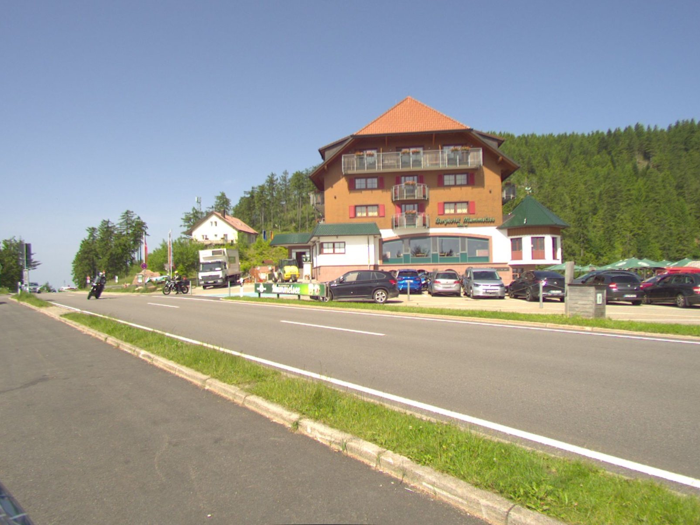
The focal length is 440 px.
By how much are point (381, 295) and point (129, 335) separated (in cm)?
1337

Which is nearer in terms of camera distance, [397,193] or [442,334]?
[442,334]

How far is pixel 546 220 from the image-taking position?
4296 cm

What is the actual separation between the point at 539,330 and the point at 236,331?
7085mm

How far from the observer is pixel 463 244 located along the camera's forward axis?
168ft

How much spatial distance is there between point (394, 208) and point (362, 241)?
16.2 feet

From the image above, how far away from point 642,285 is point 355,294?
12762mm

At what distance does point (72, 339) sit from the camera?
31.6ft

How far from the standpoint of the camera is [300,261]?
6039 centimetres

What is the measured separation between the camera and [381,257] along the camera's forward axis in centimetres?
4586

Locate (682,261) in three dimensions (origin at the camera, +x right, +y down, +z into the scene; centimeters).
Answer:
(3244, -12, 4431)

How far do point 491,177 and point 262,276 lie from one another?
27.4m

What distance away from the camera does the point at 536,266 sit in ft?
147

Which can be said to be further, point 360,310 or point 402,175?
point 402,175

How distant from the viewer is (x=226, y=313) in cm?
1576

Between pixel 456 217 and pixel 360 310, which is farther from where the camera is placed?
pixel 456 217

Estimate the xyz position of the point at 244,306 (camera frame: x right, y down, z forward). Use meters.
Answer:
(-4.76, 1.94, 19.43)

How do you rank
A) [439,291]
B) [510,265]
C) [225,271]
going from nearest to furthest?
1. [439,291]
2. [225,271]
3. [510,265]

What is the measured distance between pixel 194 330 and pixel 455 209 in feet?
126

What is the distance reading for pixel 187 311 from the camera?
16.9 m

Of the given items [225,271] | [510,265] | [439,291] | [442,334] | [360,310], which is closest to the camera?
[442,334]

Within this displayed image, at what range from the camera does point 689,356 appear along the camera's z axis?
688 cm

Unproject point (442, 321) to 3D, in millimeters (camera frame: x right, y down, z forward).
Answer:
(2542, 1592, 12241)
